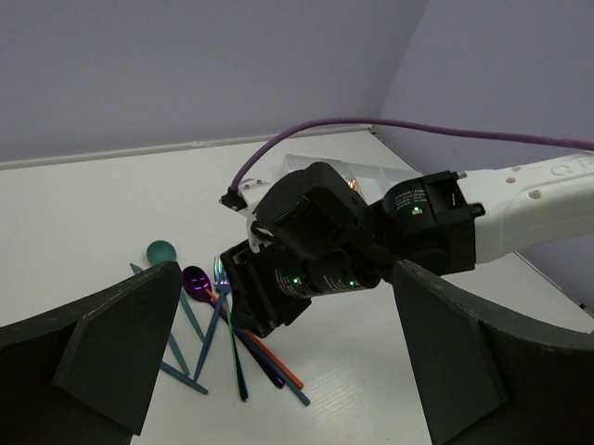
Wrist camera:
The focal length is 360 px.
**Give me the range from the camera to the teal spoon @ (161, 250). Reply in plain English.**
52.8 cm from the camera.

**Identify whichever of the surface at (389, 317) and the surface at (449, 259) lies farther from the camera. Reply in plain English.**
The surface at (389, 317) is farther.

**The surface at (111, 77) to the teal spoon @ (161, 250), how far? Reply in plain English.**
33.5 cm

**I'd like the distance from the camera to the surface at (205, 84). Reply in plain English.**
Maybe 72.6 cm.

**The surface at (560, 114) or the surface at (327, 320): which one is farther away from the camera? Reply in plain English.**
The surface at (560, 114) is further away.

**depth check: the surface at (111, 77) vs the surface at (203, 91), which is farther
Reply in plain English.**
I think the surface at (203, 91).

